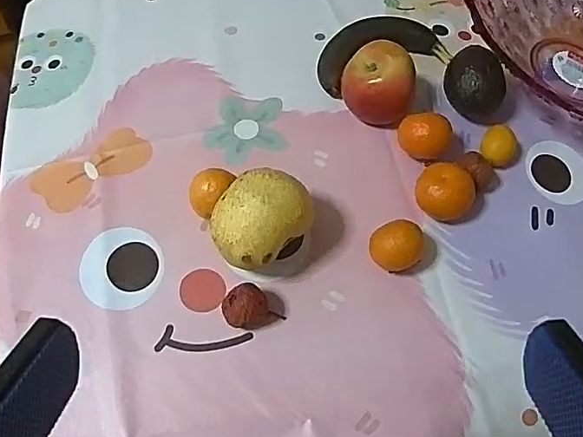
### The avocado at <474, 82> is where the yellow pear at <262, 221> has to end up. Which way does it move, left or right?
Right.

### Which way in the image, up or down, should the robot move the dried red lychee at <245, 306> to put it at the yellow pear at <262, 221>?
Up.

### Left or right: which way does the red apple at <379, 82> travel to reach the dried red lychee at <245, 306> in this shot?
Left.

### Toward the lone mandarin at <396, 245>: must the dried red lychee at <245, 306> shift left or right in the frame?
Right.

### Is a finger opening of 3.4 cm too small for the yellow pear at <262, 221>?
Yep.

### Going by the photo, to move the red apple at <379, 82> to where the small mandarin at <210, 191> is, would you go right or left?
Left.

